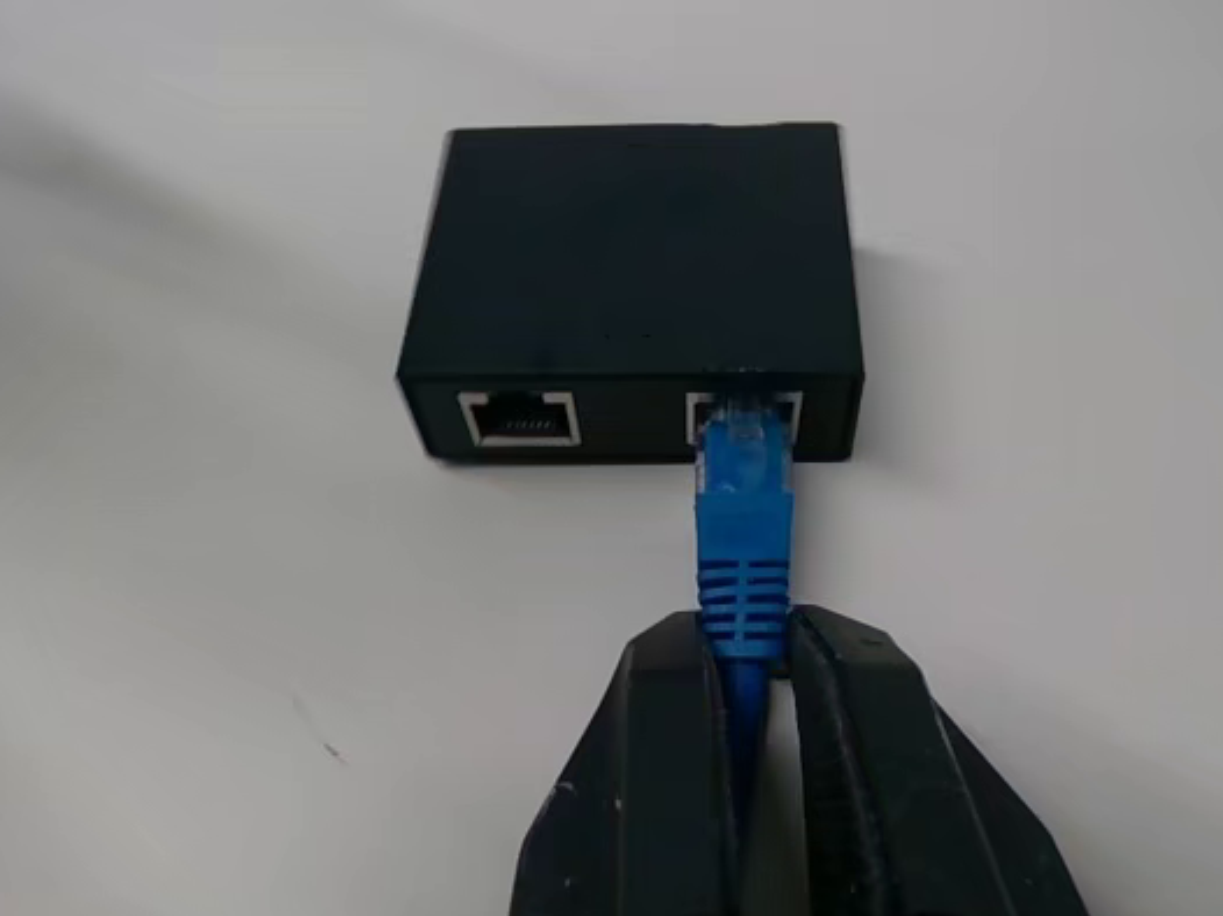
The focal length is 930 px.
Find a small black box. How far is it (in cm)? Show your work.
Pixel: (621, 277)
Endpoints: (413, 297), (853, 291)
Size in the image = sqrt((853 - 413)**2 + (297 - 291)**2) = 440 px
True size ~ 5.5 cm
Distance from the camera = focal length * true size / size in the image = 930 * 5.5 / 440 = 11.6 cm
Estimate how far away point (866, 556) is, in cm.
11.8
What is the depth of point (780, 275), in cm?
11.5
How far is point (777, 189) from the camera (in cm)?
12.3
